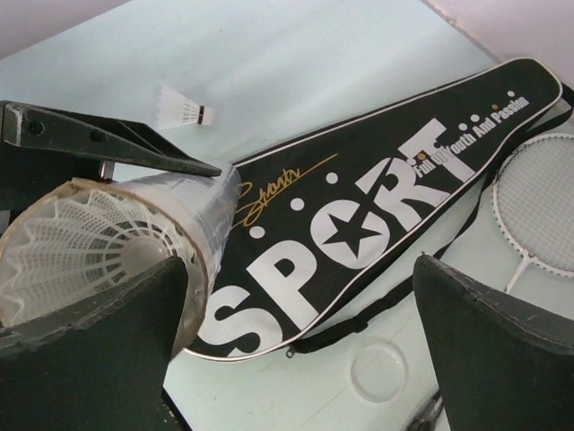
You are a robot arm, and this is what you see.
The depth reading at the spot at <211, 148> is 549 mm.
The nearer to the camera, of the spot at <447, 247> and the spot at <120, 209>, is the spot at <120, 209>.
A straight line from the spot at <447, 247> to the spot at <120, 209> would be 464 mm long.
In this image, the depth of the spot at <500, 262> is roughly 505 mm.
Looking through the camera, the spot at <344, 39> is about 643 mm away.
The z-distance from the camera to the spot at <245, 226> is 495 mm.
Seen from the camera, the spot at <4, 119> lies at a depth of 205 mm.
